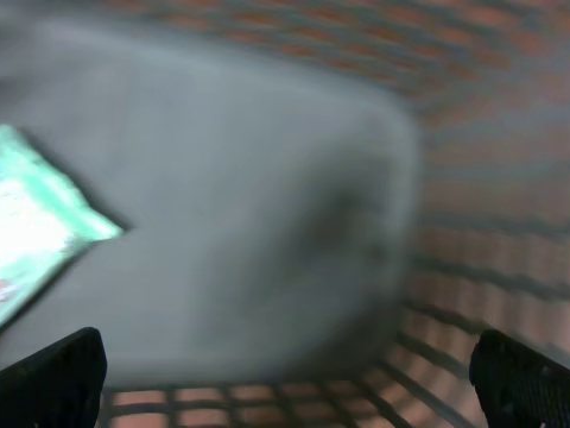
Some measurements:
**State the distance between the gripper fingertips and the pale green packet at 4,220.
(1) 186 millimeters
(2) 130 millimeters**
(1) 186 millimeters

